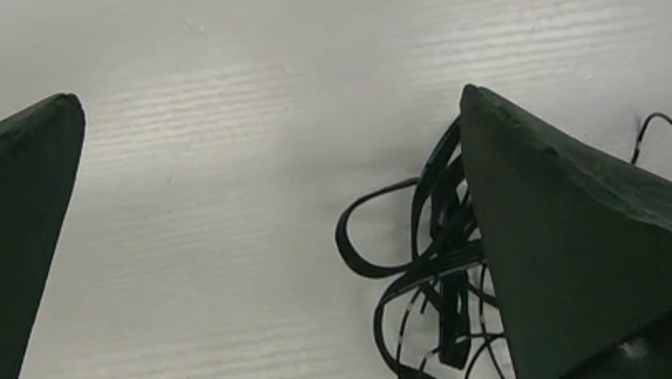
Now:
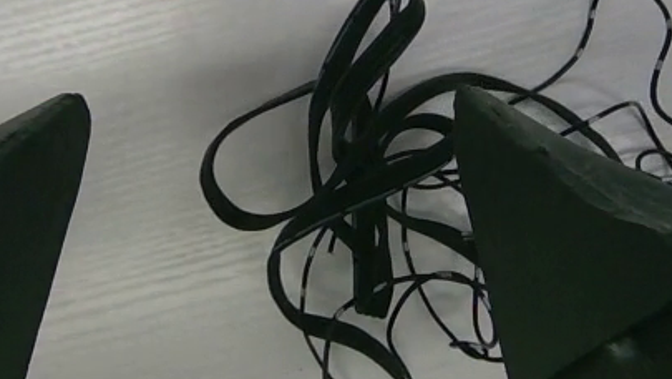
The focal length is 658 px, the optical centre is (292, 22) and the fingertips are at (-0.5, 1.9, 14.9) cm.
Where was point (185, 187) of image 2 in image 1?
[320, 252]
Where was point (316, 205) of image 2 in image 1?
[414, 270]
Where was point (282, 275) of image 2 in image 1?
[384, 325]
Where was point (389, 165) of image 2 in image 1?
[469, 245]
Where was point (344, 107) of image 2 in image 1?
[440, 198]
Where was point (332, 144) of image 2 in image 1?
[429, 226]
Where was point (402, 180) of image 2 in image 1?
[482, 257]
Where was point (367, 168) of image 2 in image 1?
[453, 246]
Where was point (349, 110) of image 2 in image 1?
[442, 201]
